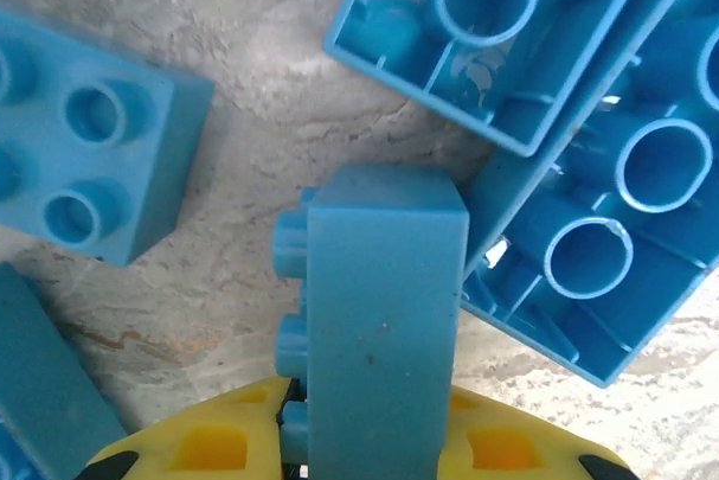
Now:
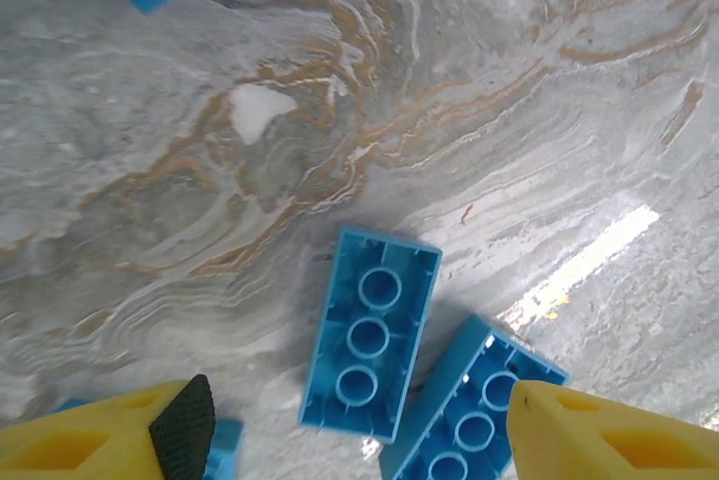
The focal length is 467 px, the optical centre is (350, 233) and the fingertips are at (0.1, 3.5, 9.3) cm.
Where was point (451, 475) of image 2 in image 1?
[595, 271]
